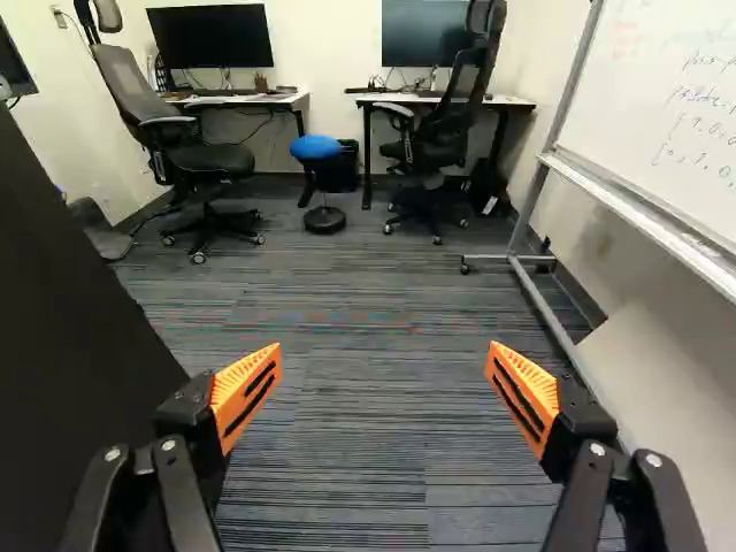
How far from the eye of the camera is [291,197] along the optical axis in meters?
2.49

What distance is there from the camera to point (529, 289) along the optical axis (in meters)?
1.36

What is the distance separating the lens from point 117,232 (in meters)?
1.79

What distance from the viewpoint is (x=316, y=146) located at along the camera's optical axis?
159.5 cm

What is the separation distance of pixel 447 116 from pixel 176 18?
1.92 m

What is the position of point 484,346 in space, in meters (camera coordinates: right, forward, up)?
(0.478, 1.226, -0.262)

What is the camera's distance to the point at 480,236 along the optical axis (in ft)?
6.50

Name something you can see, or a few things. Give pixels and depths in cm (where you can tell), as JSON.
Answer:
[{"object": "whiteboard", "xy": [679, 104], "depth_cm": 65.5}, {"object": "blue stool", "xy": [313, 148], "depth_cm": 159.1}, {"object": "door", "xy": [58, 334]}]

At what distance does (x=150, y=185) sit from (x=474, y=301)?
2.61 metres

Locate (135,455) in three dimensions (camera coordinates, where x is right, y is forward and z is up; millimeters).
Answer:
(-96, 105, -66)

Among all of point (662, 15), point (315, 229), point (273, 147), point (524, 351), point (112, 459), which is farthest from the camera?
point (273, 147)

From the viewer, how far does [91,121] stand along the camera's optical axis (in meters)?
1.66

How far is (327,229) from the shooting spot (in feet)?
6.64

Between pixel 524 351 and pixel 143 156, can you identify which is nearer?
pixel 524 351

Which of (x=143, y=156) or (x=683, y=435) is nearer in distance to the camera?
(x=683, y=435)

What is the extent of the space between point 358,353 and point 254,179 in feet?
8.08

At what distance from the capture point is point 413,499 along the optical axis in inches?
31.58

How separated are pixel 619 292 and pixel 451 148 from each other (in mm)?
1159
